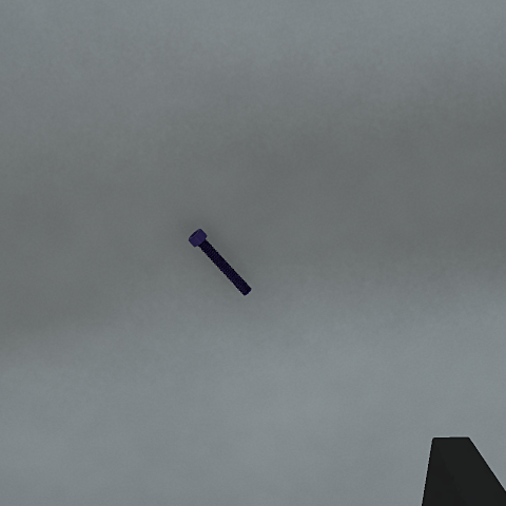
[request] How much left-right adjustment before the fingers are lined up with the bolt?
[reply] right by 0.9 centimeters
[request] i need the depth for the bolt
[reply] 20.7 centimeters
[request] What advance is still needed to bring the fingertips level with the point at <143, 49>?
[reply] 10.4 centimeters
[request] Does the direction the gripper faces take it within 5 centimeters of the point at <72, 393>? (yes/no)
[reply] no
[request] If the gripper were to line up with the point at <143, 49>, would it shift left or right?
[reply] left
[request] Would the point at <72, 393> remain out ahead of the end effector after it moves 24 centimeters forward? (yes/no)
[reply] no
